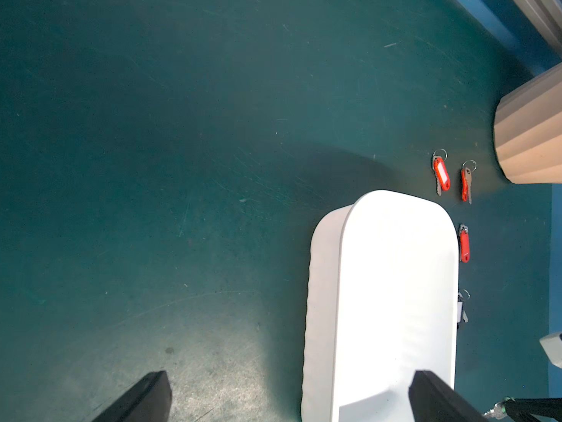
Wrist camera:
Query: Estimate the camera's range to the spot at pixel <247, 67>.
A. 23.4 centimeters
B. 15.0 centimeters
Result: A
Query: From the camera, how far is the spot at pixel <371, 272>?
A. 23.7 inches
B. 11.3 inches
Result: B
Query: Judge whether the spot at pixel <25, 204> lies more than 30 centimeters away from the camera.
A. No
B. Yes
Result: A
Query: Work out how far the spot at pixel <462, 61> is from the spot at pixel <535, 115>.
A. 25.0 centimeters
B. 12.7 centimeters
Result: B
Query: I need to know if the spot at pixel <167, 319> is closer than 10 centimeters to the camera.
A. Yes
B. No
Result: B
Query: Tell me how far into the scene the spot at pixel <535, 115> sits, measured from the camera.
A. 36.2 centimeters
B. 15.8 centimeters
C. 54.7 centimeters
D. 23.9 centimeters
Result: A
